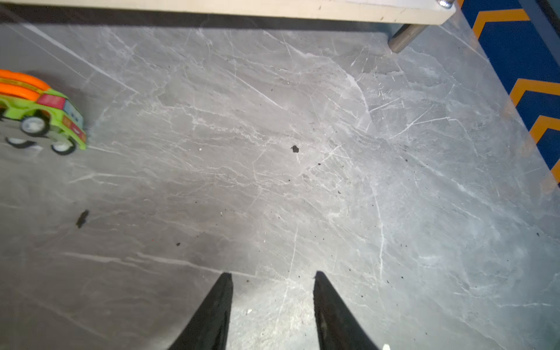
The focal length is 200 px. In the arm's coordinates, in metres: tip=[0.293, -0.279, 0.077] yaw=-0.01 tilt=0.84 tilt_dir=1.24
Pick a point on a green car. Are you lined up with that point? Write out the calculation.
Green car: at (42, 111)
Spot straight below the gripper: (243, 268)
Error right in the image ≈ -0.127 m
Error up in the image ≈ 0.087 m
Image right, in the arm's axes = (cos(yaw), sin(yaw)) = (cos(-0.01), sin(-0.01)) = (1.000, -0.010)
Image up, in the arm's axes = (-sin(yaw), cos(yaw)) = (0.010, 1.000)
Move = error right * image right + error up * image up = -0.127 * (1.000, -0.010) + 0.087 * (0.010, 1.000) = (-0.126, 0.088) m
New position = tip + move = (0.293, -0.279) + (-0.126, 0.088) = (0.167, -0.191) m
Distance to move = sqrt((-0.126)^2 + 0.088^2) = 0.154 m
Lined up (within 0.02 m)? 0.154 >= 0.02, so no
